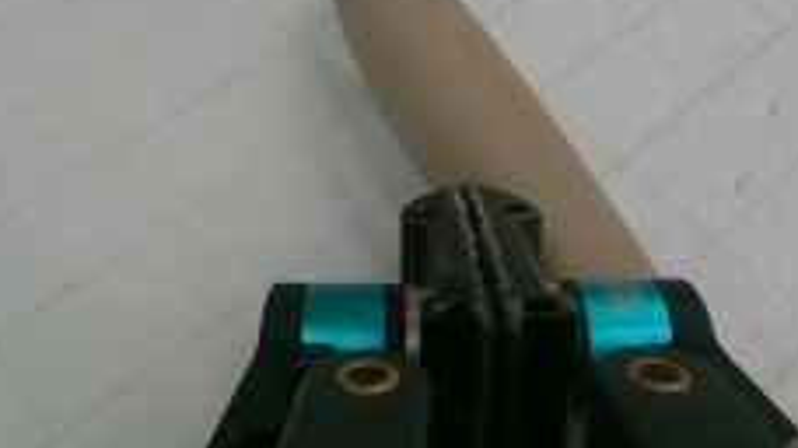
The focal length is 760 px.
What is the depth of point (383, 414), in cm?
6.2
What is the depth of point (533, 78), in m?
0.136
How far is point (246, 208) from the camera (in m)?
0.123
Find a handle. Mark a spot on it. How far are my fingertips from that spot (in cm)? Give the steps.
Where the fingertips would meet: pixel (444, 271), depth ~ 11.2 cm
Handle: pixel (481, 134), depth ~ 9.9 cm
Forward = object depth - fingertip depth = 9.9 - 11.2 = -1.3 cm
Right of the fingertips ~ 0.4 cm
Down from the fingertips ~ -1.8 cm
Distance = sqrt(forward**2 + right**2 + down**2) = sqrt((-1.3)**2 + 0.4**2 + (-1.8)**2) = 2.3 cm
